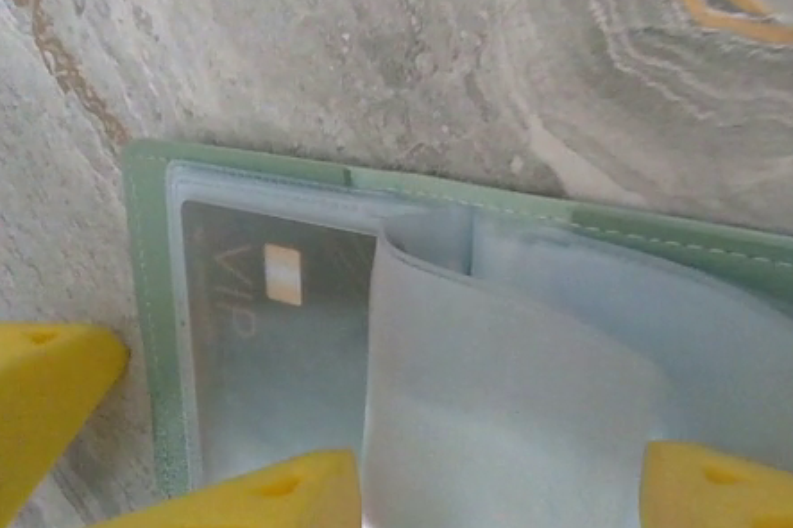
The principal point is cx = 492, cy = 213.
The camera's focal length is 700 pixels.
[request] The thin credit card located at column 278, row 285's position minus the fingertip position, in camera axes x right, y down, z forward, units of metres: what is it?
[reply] (-0.041, -0.022, 0.038)
